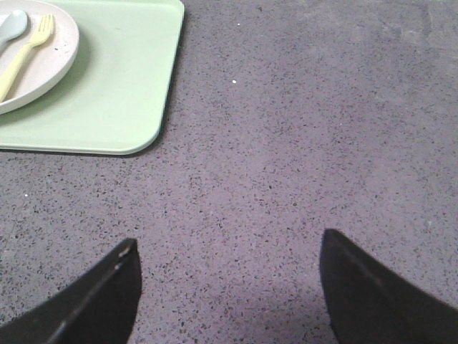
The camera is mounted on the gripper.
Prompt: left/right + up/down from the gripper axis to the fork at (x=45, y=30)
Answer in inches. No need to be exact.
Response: Left: 9 in and up: 3 in

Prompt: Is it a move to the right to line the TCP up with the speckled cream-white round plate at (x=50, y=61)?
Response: Nope

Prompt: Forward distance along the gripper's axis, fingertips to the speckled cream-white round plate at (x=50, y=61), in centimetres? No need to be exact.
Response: Around 33 cm

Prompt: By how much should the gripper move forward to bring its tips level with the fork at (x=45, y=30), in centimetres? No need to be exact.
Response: Around 37 cm

